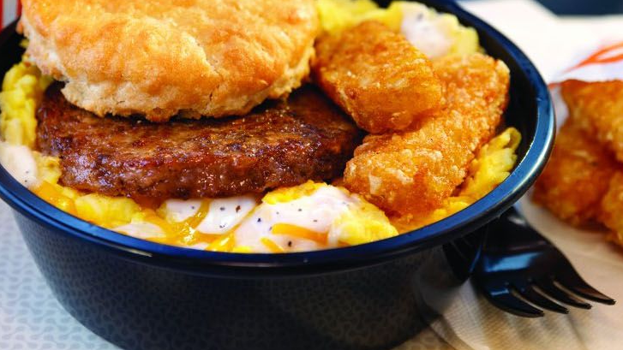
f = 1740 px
depth to the breakfast bowl at pixel (257, 287): 418 mm
measured distance the breakfast bowl at pixel (257, 287) to the sausage patty at pixel (196, 147): 41 mm
range to the sausage patty: 438 mm
the spot at pixel (113, 211) depth (from camera): 434 mm
the spot at pixel (113, 211) ↔ the spot at pixel (470, 300) distance: 101 mm
the spot at pixel (142, 77) range from camera: 442 mm
est. distance the spot at pixel (142, 77) to the spot at pixel (17, 305): 74 mm
